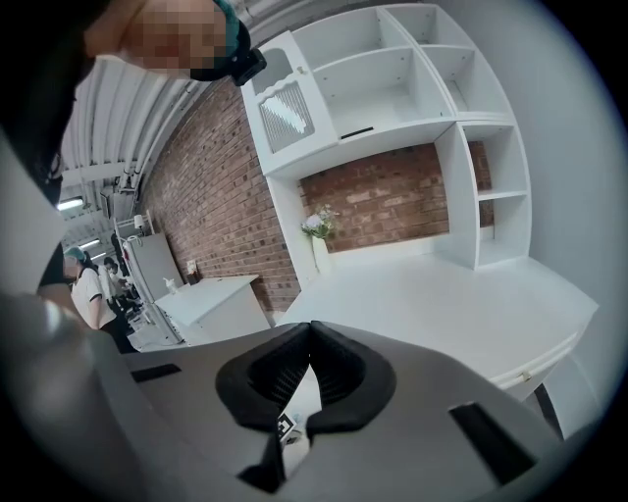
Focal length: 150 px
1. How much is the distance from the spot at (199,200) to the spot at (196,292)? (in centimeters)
Just about 80 centimetres.
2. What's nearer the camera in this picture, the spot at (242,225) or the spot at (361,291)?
The spot at (361,291) sits closer.
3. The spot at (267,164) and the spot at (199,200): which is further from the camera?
Looks like the spot at (199,200).
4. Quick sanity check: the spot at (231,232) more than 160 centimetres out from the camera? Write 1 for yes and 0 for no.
0
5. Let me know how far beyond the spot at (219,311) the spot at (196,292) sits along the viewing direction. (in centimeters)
Just about 28 centimetres.
